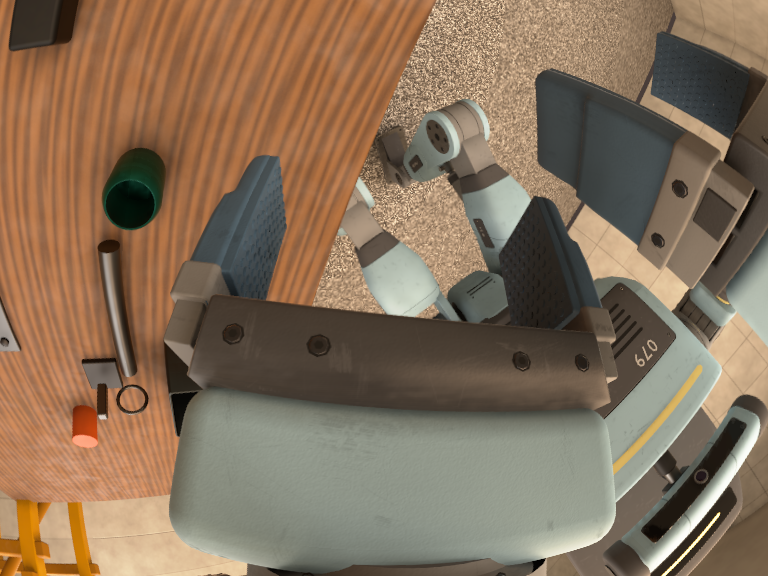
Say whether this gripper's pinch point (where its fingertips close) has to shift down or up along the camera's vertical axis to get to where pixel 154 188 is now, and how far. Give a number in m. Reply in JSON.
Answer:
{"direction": "up", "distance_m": 0.054}

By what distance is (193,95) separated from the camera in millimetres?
247

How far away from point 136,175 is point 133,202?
0.260 ft

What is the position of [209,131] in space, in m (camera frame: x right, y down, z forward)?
(-0.176, -0.158, 0.280)

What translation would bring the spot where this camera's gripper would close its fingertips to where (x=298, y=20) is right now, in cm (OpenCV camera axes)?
(-9.1, -22.9, 11.7)

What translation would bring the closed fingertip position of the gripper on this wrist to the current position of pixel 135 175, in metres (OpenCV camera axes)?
(-0.215, -0.063, 0.086)

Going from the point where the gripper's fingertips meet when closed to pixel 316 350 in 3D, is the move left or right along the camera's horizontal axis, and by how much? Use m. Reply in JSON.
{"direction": "left", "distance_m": 0.021}

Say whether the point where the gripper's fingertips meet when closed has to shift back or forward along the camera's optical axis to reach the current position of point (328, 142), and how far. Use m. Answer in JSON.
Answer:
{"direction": "forward", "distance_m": 0.229}

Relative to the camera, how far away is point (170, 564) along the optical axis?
49.78 inches

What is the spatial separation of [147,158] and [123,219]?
0.062m

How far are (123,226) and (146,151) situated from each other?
78 mm

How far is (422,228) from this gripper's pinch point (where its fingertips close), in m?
1.519

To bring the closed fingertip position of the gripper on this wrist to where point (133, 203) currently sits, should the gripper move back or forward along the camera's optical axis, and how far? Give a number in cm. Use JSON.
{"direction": "forward", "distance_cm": 14.3}

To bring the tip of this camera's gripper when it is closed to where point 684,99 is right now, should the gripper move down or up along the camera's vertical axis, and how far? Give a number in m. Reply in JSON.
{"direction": "up", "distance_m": 0.065}

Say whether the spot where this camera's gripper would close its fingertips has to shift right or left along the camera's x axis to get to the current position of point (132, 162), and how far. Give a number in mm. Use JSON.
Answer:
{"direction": "left", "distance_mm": 230}

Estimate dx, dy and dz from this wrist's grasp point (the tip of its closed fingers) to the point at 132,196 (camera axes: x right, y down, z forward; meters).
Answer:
(-0.271, -0.065, 0.144)

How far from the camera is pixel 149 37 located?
18.5cm

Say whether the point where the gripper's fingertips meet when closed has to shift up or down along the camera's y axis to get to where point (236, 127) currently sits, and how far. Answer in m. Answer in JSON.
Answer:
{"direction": "up", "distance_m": 0.133}

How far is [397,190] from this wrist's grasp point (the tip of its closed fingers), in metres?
1.311

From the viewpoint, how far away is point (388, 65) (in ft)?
1.053
